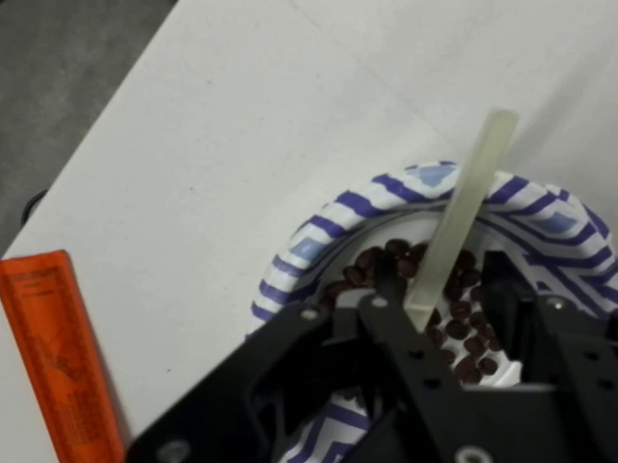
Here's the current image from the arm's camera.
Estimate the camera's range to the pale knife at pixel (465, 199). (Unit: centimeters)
roughly 15.5 centimetres
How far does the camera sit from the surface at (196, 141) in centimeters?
roughly 19.2 centimetres
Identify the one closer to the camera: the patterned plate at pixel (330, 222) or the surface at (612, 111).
the patterned plate at pixel (330, 222)
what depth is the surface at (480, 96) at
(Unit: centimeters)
roughly 18.7 centimetres
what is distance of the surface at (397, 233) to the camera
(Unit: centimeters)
roughly 19.7 centimetres
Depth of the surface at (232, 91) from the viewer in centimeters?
roughly 18.7 centimetres
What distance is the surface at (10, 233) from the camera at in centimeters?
roughly 111.8 centimetres
